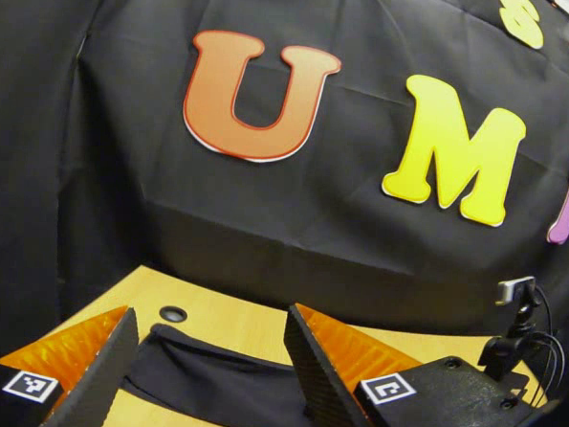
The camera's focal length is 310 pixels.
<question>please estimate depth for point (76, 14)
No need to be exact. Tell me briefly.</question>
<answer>It's about 41 cm away.</answer>
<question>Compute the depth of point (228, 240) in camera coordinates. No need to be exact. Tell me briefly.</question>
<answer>The depth is 59 cm.</answer>
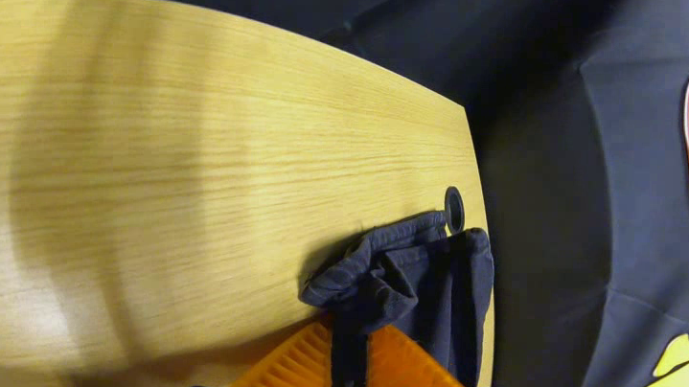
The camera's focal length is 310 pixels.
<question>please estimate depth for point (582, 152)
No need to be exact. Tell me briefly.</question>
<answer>It's about 28 cm away.</answer>
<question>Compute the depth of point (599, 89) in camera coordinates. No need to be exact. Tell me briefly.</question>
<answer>The depth is 25 cm.</answer>
